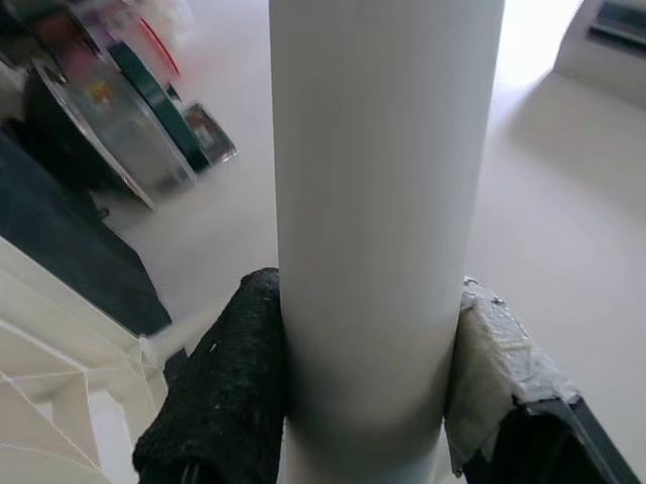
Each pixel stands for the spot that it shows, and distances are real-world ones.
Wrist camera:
<question>Please compute the straight-line distance between the point at [311, 65] and the point at [123, 103].</question>
<answer>roughly 0.895 m</answer>
<question>How far is the point at [123, 103] from where the picture was taken?</question>
<answer>roughly 0.811 m</answer>
<question>From the camera, how far is the point at [531, 221]?</question>
<answer>roughly 0.888 m</answer>
<question>For my depth test, please say which of the point at [151, 132] and the point at [318, 358] is the farther object.</question>
<answer>the point at [151, 132]</answer>
<question>Camera distance of the point at [472, 164]?</question>
<answer>roughly 0.061 m</answer>
<question>Less than 0.1 m between the lens and the point at [311, 65]?</question>
<answer>yes</answer>
